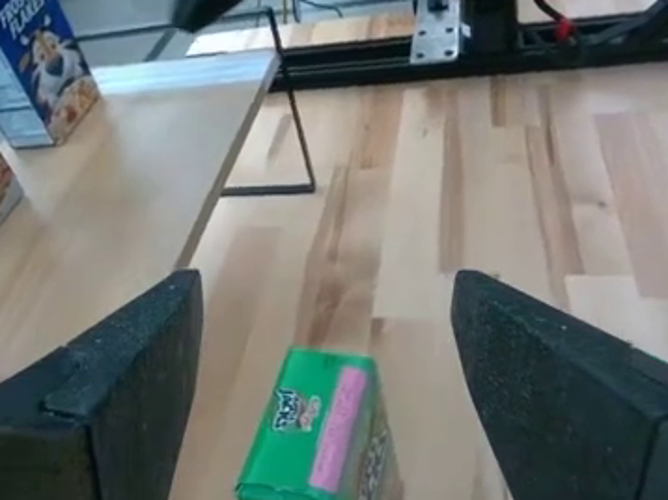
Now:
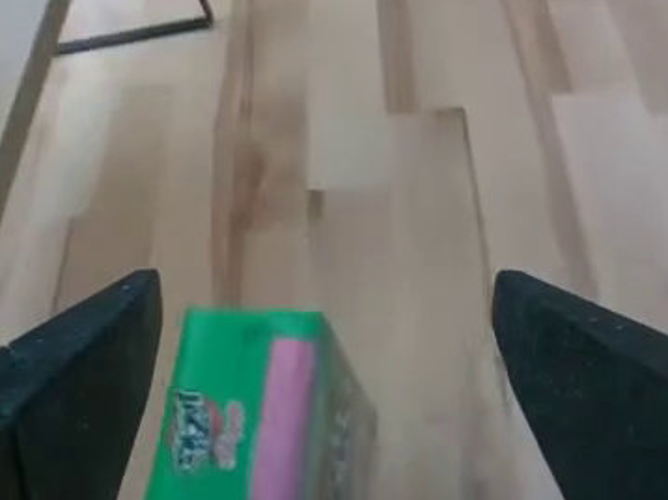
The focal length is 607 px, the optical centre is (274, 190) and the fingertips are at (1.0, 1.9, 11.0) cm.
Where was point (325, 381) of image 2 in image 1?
[371, 404]
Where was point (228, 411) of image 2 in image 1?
[311, 401]
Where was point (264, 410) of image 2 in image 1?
[332, 403]
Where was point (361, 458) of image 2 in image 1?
[389, 494]
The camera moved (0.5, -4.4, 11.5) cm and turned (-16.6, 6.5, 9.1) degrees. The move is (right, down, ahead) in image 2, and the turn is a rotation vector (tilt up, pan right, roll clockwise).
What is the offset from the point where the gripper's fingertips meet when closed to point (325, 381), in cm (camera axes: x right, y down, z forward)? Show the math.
Match in image 1: (371, 404)
Lens distortion: small
Without the rotation = (371, 404) rotated by (16.6, -6.5, -9.1) degrees = (315, 208)
Disparity in y = 208 - 381 = -173 px
Pixels from centre = 208 - 190 = 18 px
Depth = (focal length * move down - pixels from centre * move ahead) / disparity = (607 * (-4.4) - 18 * 11.5) / (-173) = (-2670.8 - 207) / (-173) = -2877.8 / (-173) = 16.6 cm
Right of the camera = (x - centre x) * depth / focal length = (325 - 274) * 16.6 / 607 = 1.4 cm
Down from the camera = (y - centre y) * depth / focal length = (381 - 190) * 16.6 / 607 = 5.2 cm
Offset = (right, down, depth) - fingertips = (1.4, 5.2, 16.6) - (1.0, 1.9, 11.0) = (0.4, 3.3, 5.6) cm
If I closed now, would that point be between the fingertips? no
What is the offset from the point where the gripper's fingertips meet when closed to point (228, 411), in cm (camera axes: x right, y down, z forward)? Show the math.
Match in image 1: (311, 401)
Lens distortion: small
Without the rotation = (311, 401) rotated by (16.6, -6.5, -9.1) degrees = (259, 215)
Disparity in y = 215 - 411 = -196 px
Pixels from centre = 215 - 190 = 25 px
Depth = (focal length * move down - pixels from centre * move ahead) / disparity = (607 * (-4.4) - 25 * 11.5) / (-196) = (-2670.8 - 287.5) / (-196) = -2958.3 / (-196) = 15.1 cm
Right of the camera = (x - centre x) * depth / focal length = (228 - 274) * 15.1 / 607 = -1.1 cm
Down from the camera = (y - centre y) * depth / focal length = (411 - 190) * 15.1 / 607 = 5.5 cm
Offset = (right, down, depth) - fingertips = (-1.1, 5.5, 15.1) - (1.0, 1.9, 11.0) = (-2.1, 3.6, 4.1) cm
If I closed now, would that point be between the fingertips? no
